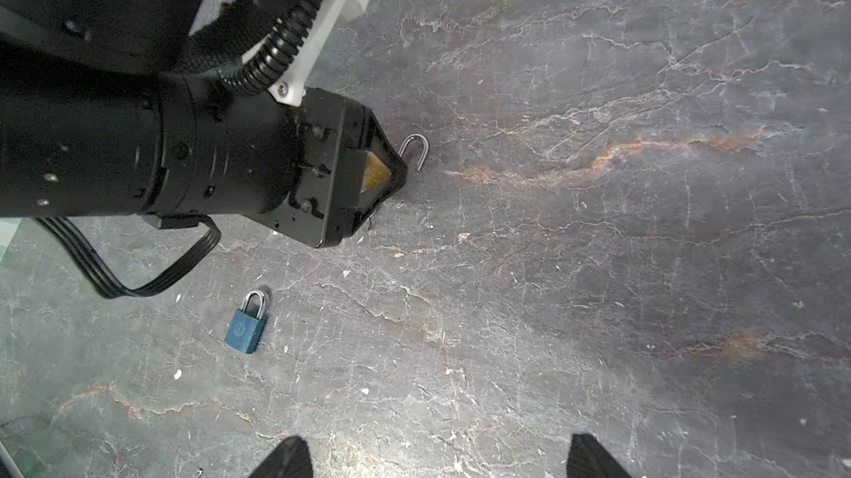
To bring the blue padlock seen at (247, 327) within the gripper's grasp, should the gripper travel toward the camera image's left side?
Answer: yes
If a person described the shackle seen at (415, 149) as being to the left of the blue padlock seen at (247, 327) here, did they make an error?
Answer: yes
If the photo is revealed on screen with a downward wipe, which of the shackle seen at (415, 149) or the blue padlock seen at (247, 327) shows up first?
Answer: the shackle
